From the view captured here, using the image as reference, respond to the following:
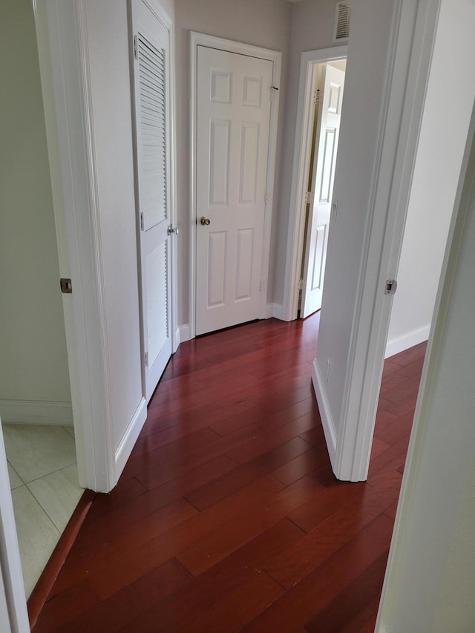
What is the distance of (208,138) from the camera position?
3.29m

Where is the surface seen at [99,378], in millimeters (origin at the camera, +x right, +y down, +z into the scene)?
(-542, 244, 1817)

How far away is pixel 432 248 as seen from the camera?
3.35 meters

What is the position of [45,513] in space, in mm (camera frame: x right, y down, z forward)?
(-763, 785, 1848)

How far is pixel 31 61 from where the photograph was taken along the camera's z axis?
1.95 m

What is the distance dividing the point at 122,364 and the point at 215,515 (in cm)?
76

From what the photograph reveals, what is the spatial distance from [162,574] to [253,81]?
3.19m

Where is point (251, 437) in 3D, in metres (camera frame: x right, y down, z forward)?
(0.08, 0.63, 2.42)

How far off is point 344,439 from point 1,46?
7.34 feet

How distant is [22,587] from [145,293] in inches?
63.1

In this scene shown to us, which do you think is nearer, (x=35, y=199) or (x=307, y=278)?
(x=35, y=199)

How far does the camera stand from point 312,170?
12.6 ft

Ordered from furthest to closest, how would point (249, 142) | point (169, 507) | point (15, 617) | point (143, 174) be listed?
point (249, 142), point (143, 174), point (169, 507), point (15, 617)

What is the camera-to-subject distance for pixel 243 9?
3.23 m

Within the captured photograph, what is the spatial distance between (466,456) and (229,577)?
3.46 feet

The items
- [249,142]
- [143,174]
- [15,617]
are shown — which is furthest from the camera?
[249,142]

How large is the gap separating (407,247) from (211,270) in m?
1.44

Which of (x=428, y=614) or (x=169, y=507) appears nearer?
(x=428, y=614)

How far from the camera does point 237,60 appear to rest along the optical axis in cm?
327

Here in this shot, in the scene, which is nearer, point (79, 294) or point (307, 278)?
point (79, 294)

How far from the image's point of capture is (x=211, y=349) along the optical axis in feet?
11.4

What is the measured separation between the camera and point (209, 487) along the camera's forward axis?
2.05 metres

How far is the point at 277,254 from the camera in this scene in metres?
4.03
